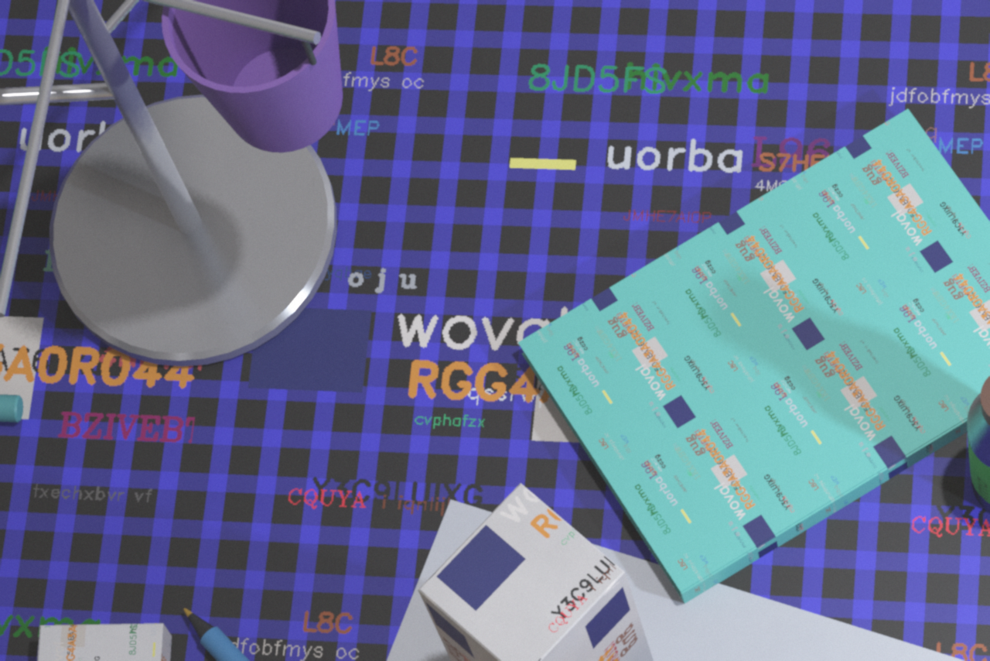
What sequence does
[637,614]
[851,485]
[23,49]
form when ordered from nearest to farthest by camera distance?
[637,614] → [851,485] → [23,49]

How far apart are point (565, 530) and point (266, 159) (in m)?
0.385

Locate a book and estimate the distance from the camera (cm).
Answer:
[782, 355], 207.9 cm

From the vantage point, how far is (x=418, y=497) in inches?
82.42

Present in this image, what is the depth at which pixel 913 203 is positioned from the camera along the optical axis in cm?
210.1

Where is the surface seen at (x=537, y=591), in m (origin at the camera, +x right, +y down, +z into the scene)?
(0.019, 0.119, 1.853)

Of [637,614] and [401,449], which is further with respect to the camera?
[401,449]

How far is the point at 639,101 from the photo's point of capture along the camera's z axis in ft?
7.099

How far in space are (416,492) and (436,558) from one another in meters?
0.038

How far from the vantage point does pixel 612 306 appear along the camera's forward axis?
6.896 ft

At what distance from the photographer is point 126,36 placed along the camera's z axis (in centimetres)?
222.1

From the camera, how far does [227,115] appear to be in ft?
6.228

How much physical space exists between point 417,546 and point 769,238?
24.3cm

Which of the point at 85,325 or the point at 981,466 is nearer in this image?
the point at 981,466

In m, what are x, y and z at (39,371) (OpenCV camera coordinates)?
(-0.241, 0.022, 2.150)

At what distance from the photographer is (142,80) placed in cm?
220.9

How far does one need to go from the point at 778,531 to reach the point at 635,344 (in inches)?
5.02

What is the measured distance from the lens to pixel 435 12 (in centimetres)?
220.1
